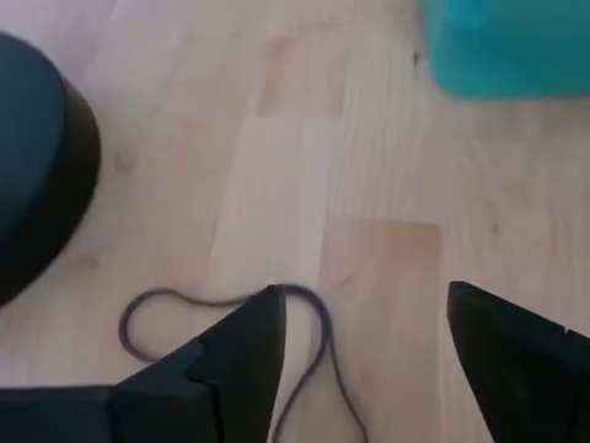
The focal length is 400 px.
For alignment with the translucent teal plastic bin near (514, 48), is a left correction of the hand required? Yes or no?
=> no
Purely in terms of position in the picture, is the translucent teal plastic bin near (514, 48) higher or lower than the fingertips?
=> The translucent teal plastic bin near (514, 48) is higher in the picture.
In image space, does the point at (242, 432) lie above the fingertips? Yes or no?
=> No.
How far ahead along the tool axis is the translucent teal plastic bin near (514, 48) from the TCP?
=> Still 8.1 cm.
